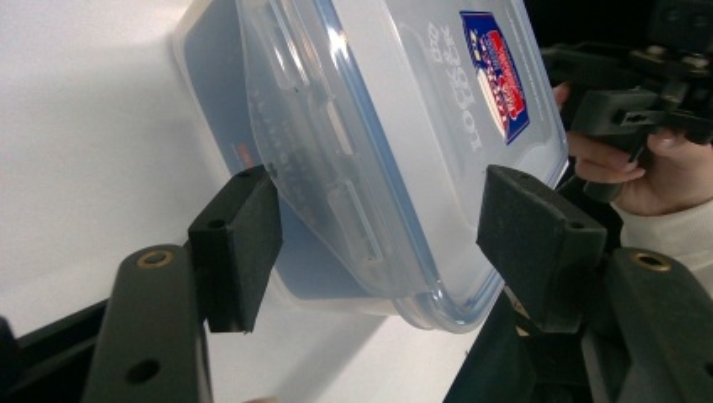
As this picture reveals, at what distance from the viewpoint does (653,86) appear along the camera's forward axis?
21.7 centimetres

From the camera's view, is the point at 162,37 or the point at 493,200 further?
the point at 162,37

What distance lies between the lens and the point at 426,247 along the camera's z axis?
80mm

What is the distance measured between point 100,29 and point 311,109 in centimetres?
8.1

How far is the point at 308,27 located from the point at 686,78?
0.839ft

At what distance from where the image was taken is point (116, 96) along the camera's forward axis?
0.11 metres

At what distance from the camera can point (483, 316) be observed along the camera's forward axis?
9.3cm

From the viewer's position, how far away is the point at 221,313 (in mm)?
72

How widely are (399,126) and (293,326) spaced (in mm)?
89

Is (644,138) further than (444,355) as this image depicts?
Yes

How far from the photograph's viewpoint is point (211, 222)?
0.233ft

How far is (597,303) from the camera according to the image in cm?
6.7

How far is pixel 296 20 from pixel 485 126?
0.07 metres

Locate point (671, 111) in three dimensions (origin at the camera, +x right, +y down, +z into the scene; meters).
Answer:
(0.175, -0.050, 0.201)

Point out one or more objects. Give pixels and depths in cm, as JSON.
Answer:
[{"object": "container", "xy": [396, 126], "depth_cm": 7.9}]

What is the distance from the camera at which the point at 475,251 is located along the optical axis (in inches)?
3.85

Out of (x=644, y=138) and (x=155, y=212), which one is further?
(x=644, y=138)

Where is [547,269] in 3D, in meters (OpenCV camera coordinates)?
(0.038, 0.014, 0.073)
